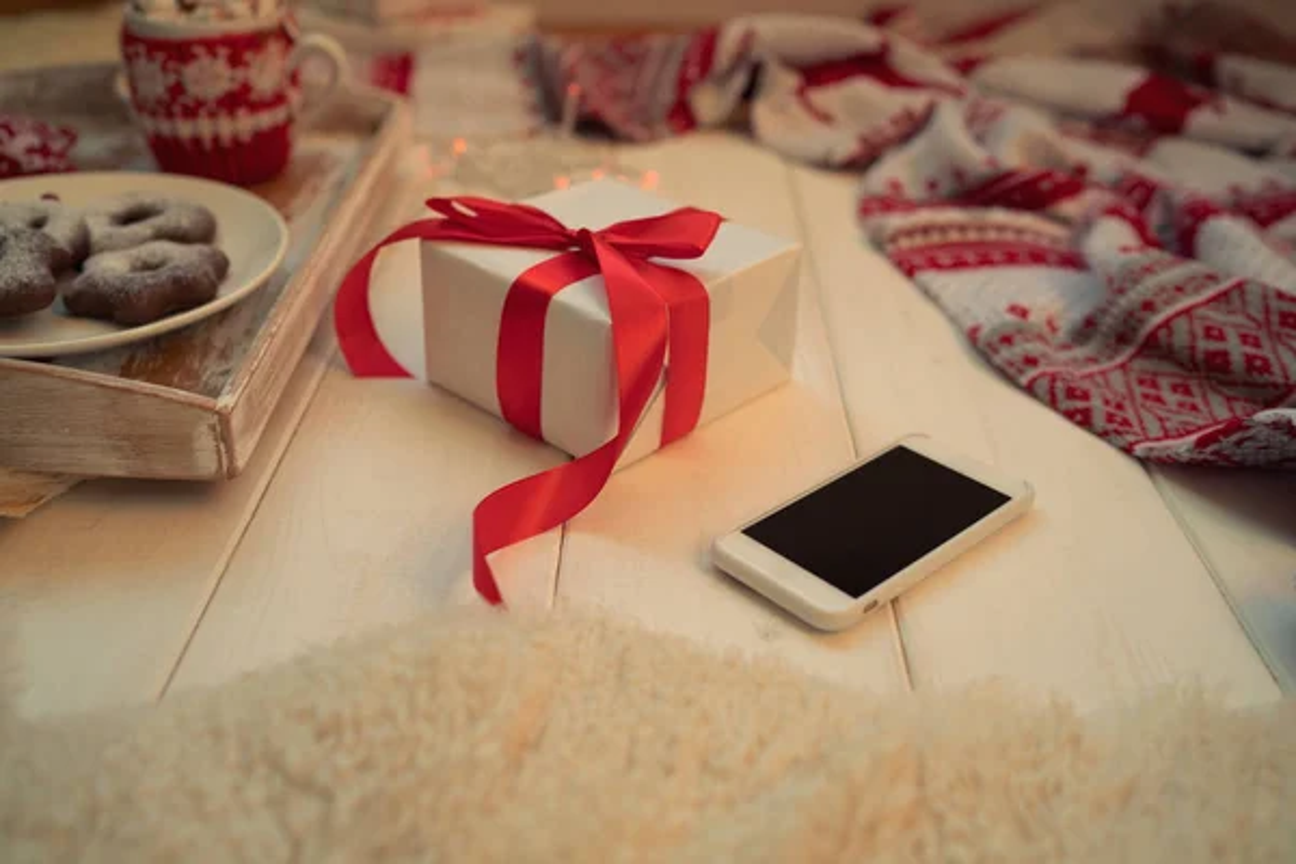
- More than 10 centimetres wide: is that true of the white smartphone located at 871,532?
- no
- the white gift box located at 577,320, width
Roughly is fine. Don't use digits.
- twelve centimetres
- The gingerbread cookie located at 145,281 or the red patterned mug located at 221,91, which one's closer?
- the gingerbread cookie
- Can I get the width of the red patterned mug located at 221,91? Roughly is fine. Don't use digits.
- eleven centimetres
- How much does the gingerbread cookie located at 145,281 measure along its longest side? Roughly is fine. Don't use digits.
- seven centimetres
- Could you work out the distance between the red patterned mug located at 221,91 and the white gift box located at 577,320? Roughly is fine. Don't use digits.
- thirty-one centimetres
